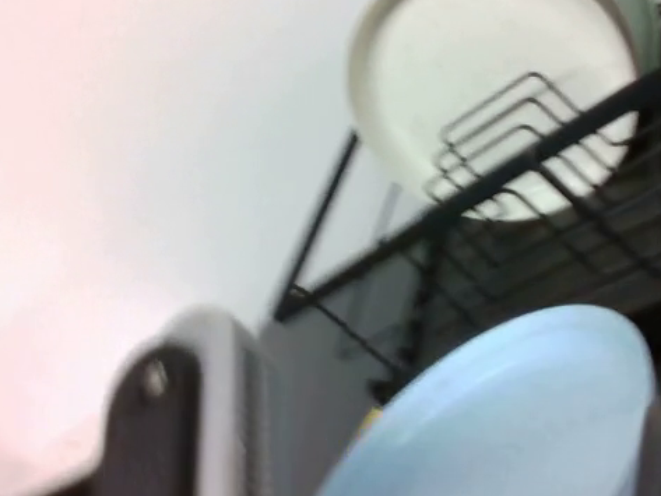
Operator: Measured from the camera, is the point at (192, 9) farther than the point at (62, 386)?
A. No
B. Yes
Robot: A.
Operator: Measured from the camera, is the point at (2, 196) farther than the point at (154, 4)?
A. No
B. Yes
Robot: B.
Operator: Could you estimate how far the point at (302, 193) is from the camera?
A. 0.874 metres
B. 1.590 metres
C. 0.480 metres
Robot: A.
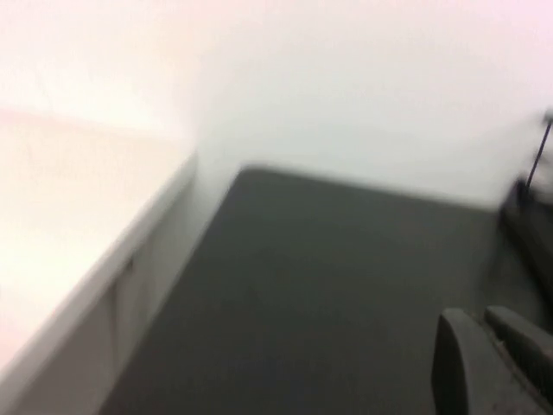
Operator: Measured from the camera, is the point at (534, 63) farther than the point at (36, 150)?
A. Yes
B. No
Robot: B.
Operator: Measured from the camera, is the point at (157, 114) farther than the point at (532, 388)?
A. No
B. Yes
Robot: B.
Operator: Could you estimate how far the point at (376, 367) is from the camera?
A. 1.958 metres
B. 1.149 metres
C. 0.395 metres
D. 0.674 metres
Robot: C.
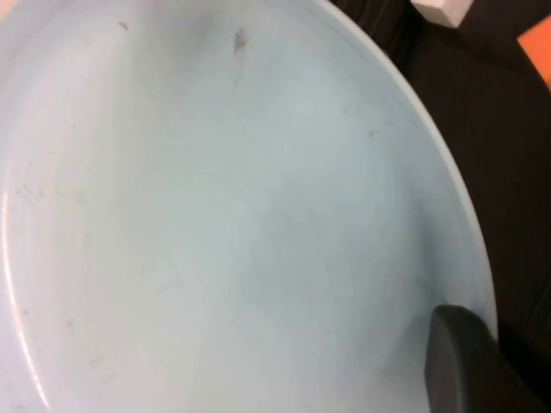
Operator: Measured from the camera, is the point at (458, 363) farther than the point at (510, 191)?
A. Yes
B. No
Robot: B.
Operator: Measured from the camera, is the point at (544, 151) farther than the point at (460, 68)?
A. Yes
B. No
Robot: B.
Operator: Could you estimate how far the point at (449, 362) is from the camera?
A. 0.096 metres
B. 0.411 metres
C. 0.199 metres
Robot: A.
